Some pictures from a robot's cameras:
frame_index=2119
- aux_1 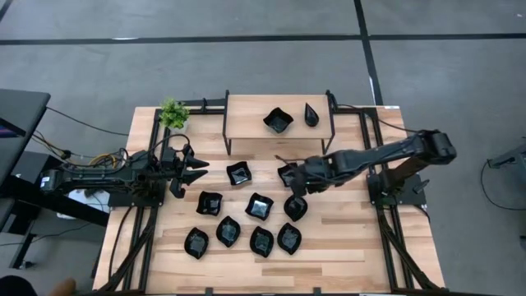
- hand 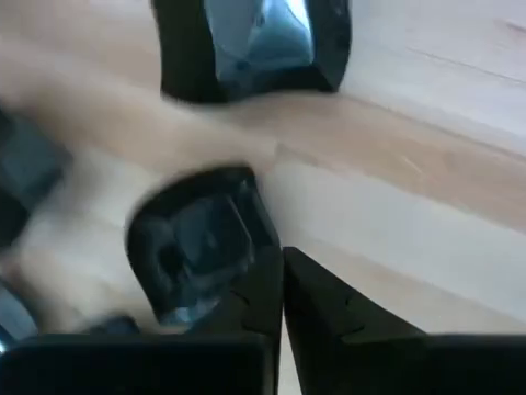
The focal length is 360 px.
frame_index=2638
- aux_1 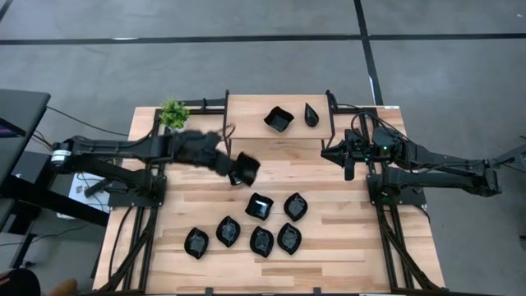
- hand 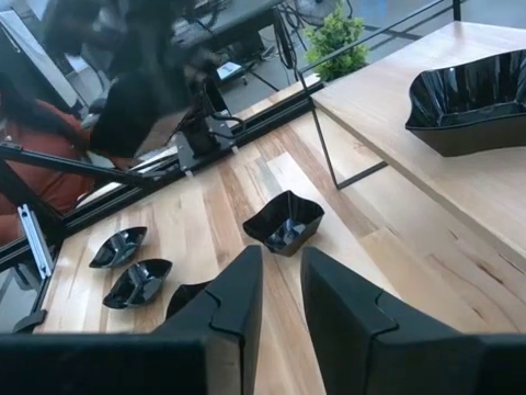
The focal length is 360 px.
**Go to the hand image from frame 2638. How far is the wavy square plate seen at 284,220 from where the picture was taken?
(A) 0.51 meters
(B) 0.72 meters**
A

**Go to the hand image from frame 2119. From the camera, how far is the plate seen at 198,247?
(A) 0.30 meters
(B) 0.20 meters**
B

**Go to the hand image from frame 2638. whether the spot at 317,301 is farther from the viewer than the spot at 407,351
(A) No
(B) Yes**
B

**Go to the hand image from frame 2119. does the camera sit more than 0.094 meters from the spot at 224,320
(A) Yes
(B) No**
B

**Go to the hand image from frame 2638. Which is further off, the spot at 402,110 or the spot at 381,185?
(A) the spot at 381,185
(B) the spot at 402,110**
A

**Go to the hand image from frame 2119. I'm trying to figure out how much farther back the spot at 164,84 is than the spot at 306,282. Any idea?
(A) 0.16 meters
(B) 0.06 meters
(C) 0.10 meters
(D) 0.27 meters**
C

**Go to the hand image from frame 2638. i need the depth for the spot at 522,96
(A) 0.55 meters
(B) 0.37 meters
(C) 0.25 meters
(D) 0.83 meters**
C

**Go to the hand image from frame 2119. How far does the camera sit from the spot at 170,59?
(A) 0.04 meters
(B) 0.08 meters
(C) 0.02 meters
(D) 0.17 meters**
D

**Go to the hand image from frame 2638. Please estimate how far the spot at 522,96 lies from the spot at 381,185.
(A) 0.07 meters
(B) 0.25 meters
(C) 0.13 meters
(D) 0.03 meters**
B

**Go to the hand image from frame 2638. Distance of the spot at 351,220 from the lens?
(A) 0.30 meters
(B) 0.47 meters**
B

